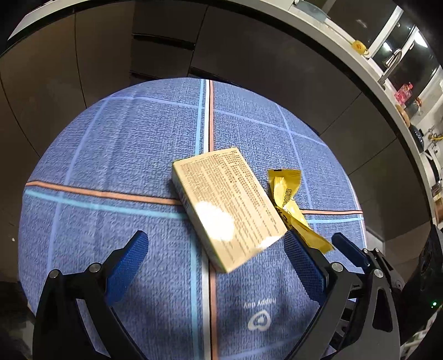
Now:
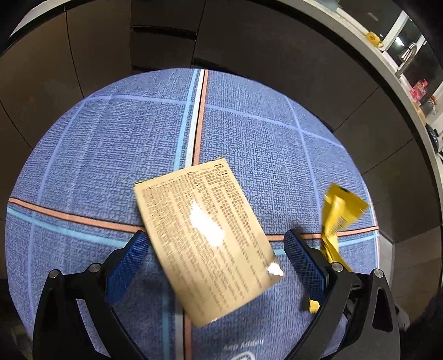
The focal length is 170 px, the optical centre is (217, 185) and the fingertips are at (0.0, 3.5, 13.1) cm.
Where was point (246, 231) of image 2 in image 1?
[257, 196]
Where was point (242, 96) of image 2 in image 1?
[241, 103]
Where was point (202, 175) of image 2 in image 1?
[223, 157]
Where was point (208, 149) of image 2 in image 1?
[220, 143]
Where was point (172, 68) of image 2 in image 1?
[182, 77]
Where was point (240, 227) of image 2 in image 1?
[252, 192]
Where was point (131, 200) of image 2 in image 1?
[162, 179]
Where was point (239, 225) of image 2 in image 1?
[252, 191]
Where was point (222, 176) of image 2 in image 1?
[236, 159]
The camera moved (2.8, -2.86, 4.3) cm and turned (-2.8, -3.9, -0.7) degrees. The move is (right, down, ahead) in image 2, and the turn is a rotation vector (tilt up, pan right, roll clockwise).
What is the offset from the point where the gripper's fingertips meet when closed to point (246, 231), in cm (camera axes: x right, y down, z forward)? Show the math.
In image 1: (257, 196)
Lens distortion: small
Corrected for the turn = (257, 196) rotated by (2.8, 3.9, 0.7) degrees = (269, 188)
Disparity in y = 188 − 231 = -43 px
Pixels from centre = 188 − 185 = 3 px
Depth = (focal length × move down − pixels from centre × move ahead) ÷ disparity = (170 × (-2.86) − 3 × 4.3) ÷ (-43) = (-486.2 − 12.9) ÷ (-43) = -499.1 ÷ (-43) = 11.6 cm
Right of the camera = (x − centre x) × depth ÷ focal length = (246 − 217) × 11.6 ÷ 170 = 2.0 cm
Down from the camera = (y − centre y) × depth ÷ focal length = (231 − 185) × 11.6 ÷ 170 = 3.1 cm
From the fingertips = (right, down, depth) − fingertips = (2.0, 3.1, 11.6) − (0.0, 3.5, 13.1) = (2.0, -0.4, -1.5) cm
Between the fingers? maybe
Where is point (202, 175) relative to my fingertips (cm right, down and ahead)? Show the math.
In image 1: (223, 157)
Lens distortion: small
Corrected for the turn = (223, 157) rotated by (2.8, 3.9, 0.7) degrees = (235, 148)
Disparity in x = 235 − 202 = 33 px
Pixels from centre = 235 − 217 = 18 px
Depth = (focal length × move right − pixels from centre × move ahead) ÷ disparity = (170 × 2.8 − 18 × 4.3) ÷ 33 = (476 − 77.4) ÷ 33 = 398.6 ÷ 33 = 12.1 cm
Right of the camera = (x − centre x) × depth ÷ focal length = (202 − 217) × 12.1 ÷ 170 = -1.1 cm
Down from the camera = (y − centre y) × depth ÷ focal length = (175 − 185) × 12.1 ÷ 170 = -0.7 cm
From the fingertips = (right, down, depth) − fingertips = (-1.1, -0.7, 12.1) − (0.0, 3.5, 13.1) = (-1.1, -4.2, -1.0) cm
Between the fingers? no
